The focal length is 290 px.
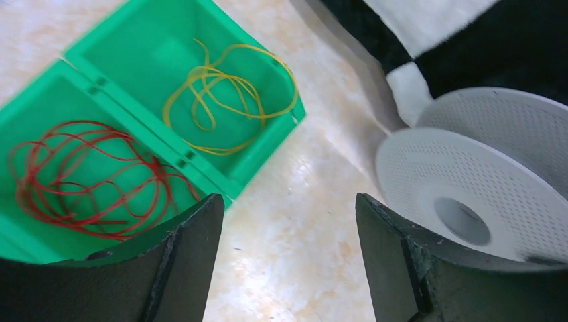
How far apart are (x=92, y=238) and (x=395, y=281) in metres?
0.29

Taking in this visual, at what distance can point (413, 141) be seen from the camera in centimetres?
24.8

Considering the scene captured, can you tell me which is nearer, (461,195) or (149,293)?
(149,293)

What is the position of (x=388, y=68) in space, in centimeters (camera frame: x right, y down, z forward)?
(11.6, -10.8, 33.7)

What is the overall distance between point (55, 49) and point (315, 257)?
35.3cm

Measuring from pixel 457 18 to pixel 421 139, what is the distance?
0.12 m

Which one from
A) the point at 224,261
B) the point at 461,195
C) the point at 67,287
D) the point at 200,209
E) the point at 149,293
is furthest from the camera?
the point at 224,261

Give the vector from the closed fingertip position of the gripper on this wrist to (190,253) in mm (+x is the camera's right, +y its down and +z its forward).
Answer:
(-35, 13, -47)

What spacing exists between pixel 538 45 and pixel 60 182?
44.5cm

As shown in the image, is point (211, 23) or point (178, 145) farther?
point (211, 23)

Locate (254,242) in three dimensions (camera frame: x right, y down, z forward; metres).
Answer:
(-0.038, 0.090, 0.321)

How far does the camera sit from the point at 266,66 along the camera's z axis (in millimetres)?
268

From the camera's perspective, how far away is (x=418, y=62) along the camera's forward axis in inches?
12.20

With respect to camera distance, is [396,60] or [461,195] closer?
[461,195]

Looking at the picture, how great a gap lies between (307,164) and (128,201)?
0.642ft

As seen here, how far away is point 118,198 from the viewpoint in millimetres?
289

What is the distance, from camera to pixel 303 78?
0.35m

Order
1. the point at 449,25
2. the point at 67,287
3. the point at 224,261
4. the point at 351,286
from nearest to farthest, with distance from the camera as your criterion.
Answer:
1. the point at 67,287
2. the point at 449,25
3. the point at 224,261
4. the point at 351,286

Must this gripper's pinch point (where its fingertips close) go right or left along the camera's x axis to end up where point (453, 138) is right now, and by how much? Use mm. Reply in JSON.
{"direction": "right", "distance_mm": 122}

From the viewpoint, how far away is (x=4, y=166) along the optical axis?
23.8 centimetres

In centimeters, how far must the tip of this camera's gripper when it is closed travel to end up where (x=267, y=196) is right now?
18.3

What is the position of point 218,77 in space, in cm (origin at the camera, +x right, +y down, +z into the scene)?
(-7.9, -9.4, 32.4)

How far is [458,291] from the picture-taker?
0.06 meters

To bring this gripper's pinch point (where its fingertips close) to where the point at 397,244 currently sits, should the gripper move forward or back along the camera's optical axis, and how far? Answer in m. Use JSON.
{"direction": "back", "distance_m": 0.058}

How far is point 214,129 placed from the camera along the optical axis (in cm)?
32.0

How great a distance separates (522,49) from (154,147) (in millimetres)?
320

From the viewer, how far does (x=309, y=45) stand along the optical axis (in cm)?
35.9
